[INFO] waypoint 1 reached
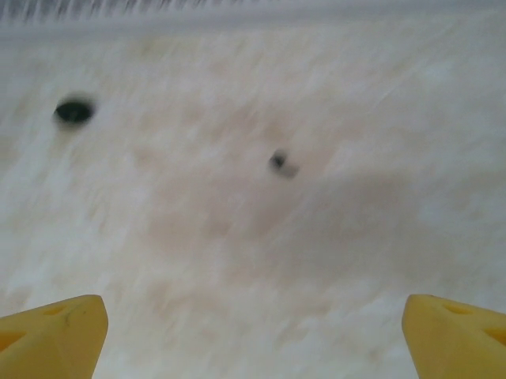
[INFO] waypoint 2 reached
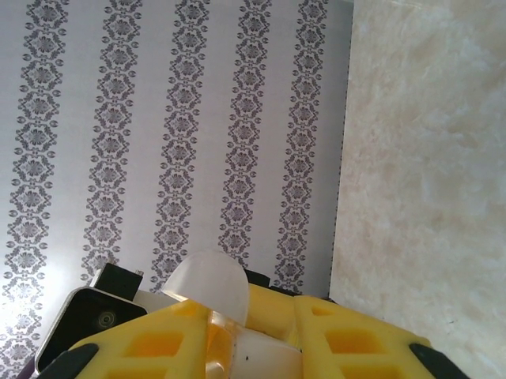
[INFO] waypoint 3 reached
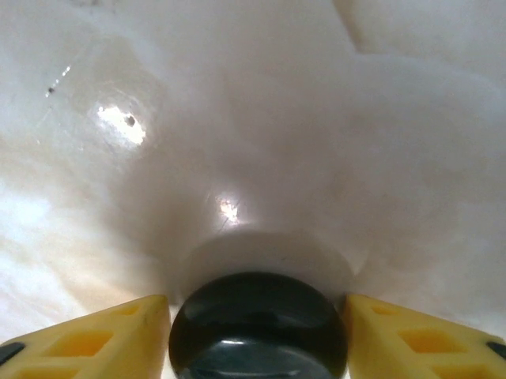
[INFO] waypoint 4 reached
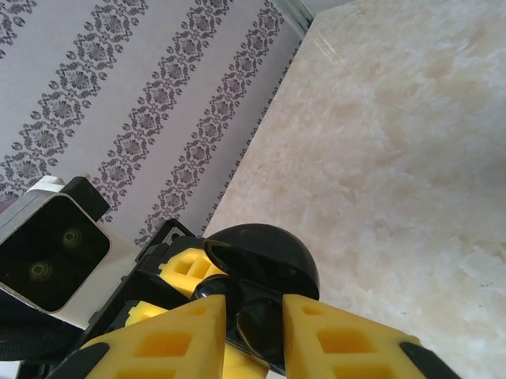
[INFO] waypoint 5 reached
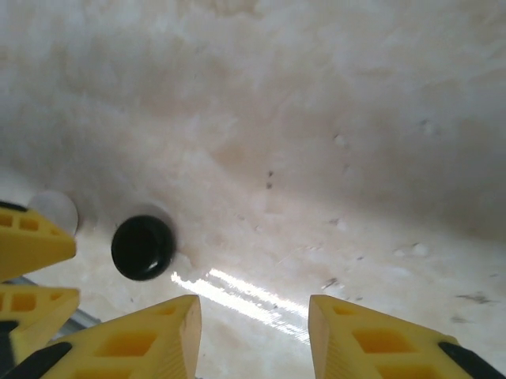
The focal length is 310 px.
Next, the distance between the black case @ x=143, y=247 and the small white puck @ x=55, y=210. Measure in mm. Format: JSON {"result_mm": 93}
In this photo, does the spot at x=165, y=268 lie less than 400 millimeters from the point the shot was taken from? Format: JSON {"result": true}
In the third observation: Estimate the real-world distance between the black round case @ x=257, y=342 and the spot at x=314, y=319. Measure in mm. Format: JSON {"result_mm": 15}
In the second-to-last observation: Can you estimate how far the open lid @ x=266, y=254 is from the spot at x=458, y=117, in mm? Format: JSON {"result_mm": 400}
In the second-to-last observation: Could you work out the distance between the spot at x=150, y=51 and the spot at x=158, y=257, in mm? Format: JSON {"result_mm": 563}
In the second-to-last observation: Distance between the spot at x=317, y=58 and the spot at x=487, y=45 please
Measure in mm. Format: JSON {"result_mm": 319}
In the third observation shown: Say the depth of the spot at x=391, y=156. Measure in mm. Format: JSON {"result_mm": 67}
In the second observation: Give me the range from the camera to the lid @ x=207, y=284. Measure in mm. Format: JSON {"result_mm": 80}
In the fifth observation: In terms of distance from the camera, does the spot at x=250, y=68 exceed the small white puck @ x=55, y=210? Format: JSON {"result": false}
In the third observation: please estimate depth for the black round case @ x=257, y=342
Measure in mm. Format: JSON {"result_mm": 70}
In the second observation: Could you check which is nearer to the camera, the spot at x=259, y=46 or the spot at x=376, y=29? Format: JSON {"result": "spot at x=376, y=29"}
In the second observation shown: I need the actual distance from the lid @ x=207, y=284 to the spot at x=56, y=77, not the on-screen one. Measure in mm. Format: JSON {"result_mm": 691}
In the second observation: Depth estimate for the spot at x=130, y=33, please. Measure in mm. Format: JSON {"result_mm": 630}
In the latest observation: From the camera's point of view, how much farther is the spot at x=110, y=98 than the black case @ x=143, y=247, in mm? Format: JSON {"result_mm": 37}
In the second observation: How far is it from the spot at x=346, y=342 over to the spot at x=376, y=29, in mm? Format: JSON {"result_mm": 631}
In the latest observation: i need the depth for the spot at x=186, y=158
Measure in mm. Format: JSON {"result_mm": 237}
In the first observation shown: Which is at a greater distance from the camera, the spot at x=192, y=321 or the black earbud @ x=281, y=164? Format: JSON {"result": "black earbud @ x=281, y=164"}
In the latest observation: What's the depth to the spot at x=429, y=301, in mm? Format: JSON {"result_mm": 182}
